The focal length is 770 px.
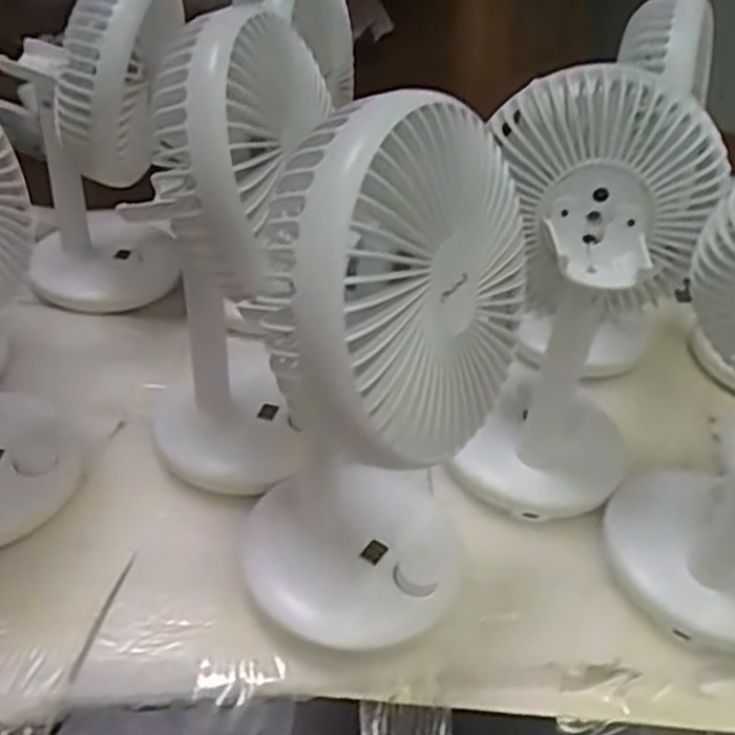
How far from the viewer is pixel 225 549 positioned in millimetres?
397

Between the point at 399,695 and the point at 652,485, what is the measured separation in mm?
187

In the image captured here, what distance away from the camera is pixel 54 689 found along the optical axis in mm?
341

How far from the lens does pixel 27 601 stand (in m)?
0.372

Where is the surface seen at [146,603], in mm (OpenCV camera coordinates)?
(-108, 115, 376)

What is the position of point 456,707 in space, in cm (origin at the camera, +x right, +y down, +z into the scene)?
(4.1, 15.6, 35.5)

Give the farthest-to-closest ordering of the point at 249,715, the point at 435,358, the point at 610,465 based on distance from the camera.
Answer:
the point at 610,465 > the point at 249,715 > the point at 435,358

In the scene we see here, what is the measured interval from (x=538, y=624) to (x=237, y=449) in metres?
0.186

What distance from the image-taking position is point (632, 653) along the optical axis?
0.376 metres

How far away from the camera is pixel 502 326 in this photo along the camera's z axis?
314mm

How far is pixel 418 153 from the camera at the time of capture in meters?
0.249

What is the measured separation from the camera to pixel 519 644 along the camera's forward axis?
372 mm

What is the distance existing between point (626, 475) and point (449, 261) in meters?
0.231

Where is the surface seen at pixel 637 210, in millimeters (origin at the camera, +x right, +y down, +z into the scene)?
(129, -75, 367)

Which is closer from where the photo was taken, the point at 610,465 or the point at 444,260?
the point at 444,260

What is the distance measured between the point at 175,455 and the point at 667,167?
0.302 meters

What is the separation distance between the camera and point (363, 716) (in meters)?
0.347

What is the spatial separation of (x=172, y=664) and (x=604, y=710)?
20.1 centimetres

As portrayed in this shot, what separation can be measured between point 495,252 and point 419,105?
0.066 m

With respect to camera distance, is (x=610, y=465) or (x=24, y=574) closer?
(x=24, y=574)

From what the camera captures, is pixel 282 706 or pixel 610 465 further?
pixel 610 465

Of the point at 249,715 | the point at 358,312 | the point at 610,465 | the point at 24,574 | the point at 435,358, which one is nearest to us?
the point at 358,312

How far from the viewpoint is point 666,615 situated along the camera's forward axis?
14.99 inches
